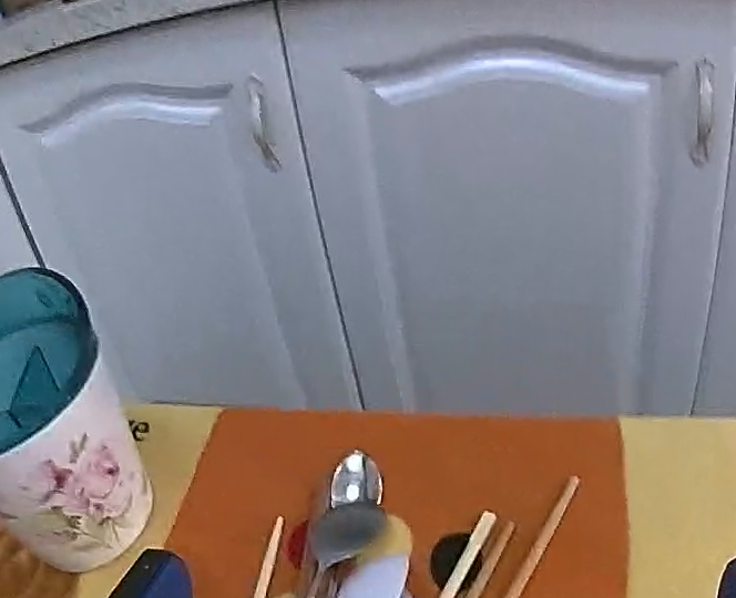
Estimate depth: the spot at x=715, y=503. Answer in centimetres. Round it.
32

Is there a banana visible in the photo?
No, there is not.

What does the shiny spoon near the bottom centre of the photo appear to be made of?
Metal.

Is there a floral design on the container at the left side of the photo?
Yes, there is.

